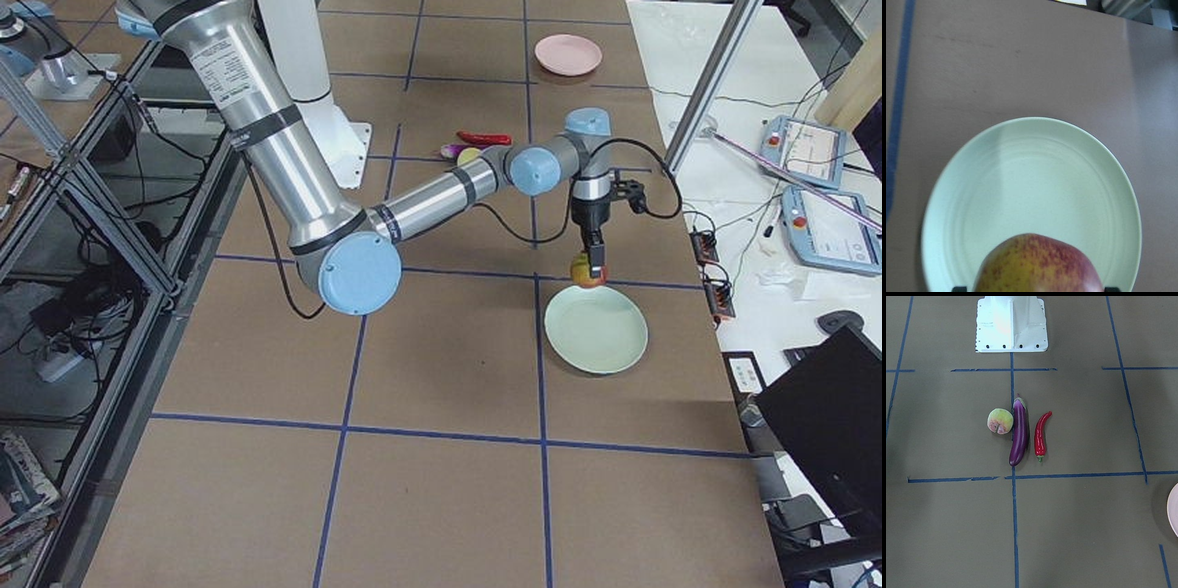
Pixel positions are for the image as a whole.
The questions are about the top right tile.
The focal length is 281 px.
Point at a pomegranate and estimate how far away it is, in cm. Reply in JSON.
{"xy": [1036, 264], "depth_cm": 14.2}
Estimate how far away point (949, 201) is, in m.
0.257
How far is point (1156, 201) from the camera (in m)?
0.358
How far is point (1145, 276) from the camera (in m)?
0.332
